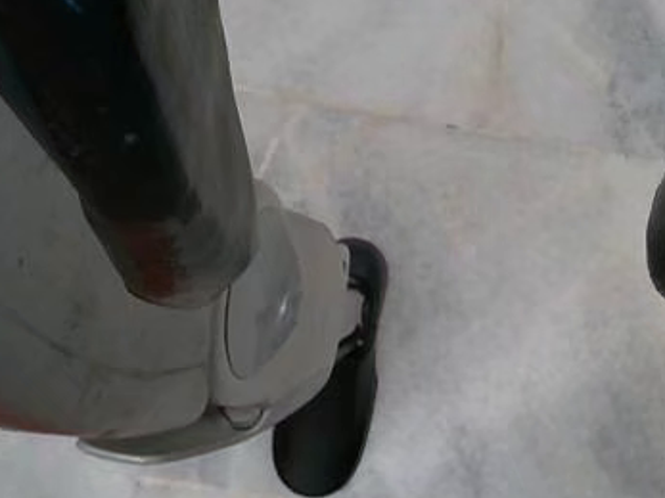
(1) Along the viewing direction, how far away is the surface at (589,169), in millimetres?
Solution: around 595 millimetres
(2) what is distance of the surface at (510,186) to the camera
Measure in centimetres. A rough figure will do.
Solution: around 60 centimetres
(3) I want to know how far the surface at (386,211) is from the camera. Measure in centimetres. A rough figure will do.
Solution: around 60 centimetres
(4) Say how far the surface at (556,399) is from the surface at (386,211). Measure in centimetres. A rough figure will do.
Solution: around 20 centimetres
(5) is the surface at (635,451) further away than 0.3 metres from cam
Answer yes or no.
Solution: yes
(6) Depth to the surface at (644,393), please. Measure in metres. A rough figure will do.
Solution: around 0.56 metres
